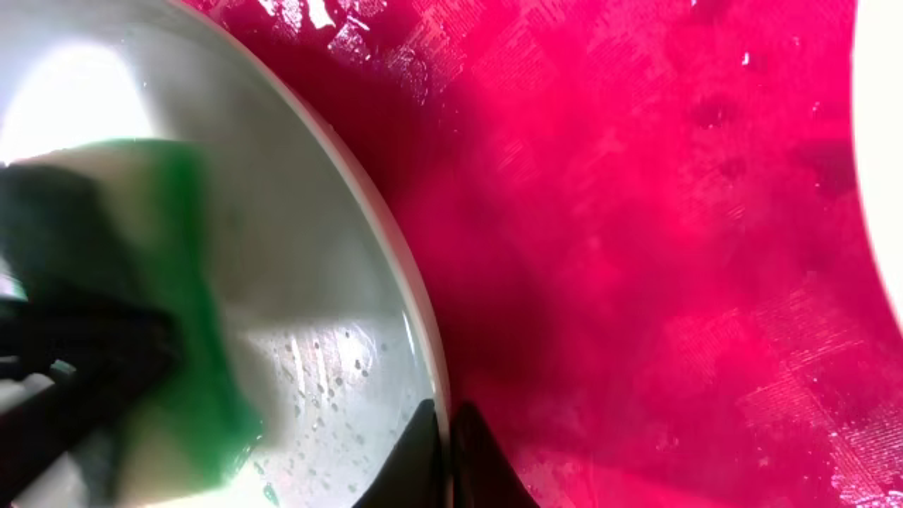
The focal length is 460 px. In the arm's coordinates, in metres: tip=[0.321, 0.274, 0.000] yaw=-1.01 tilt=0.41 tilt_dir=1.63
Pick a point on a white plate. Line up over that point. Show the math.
White plate: pixel (120, 68)
Where the gripper would land: (459, 401)
Gap right in the image ≈ -0.086 m
Gap up in the image ≈ 0.074 m
Image right, in the arm's axes = (cos(yaw), sin(yaw)) = (cos(-1.01), sin(-1.01)) = (0.532, -0.847)
Image up, in the arm's axes = (-sin(yaw), cos(yaw)) = (0.847, 0.532)
Move = gap right * image right + gap up * image up = -0.086 * (0.532, -0.847) + 0.074 * (0.847, 0.532) = (0.017, 0.112) m
New position = tip + move = (0.321, 0.274) + (0.017, 0.112) = (0.338, 0.386) m
Length of the move = sqrt(0.017^2 + 0.112^2) = 0.113 m
Lined up before moving (within 0.02 m)? 0.113 >= 0.02, so no
